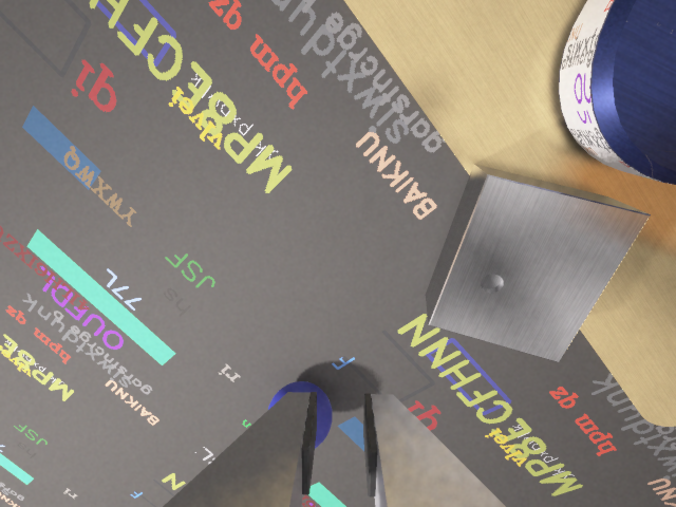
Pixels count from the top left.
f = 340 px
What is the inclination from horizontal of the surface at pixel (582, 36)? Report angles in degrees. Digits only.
90
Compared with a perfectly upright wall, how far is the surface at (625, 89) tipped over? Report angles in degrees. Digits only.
90
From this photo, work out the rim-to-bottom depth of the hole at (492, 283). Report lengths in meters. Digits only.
0.004
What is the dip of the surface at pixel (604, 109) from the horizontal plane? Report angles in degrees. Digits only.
45
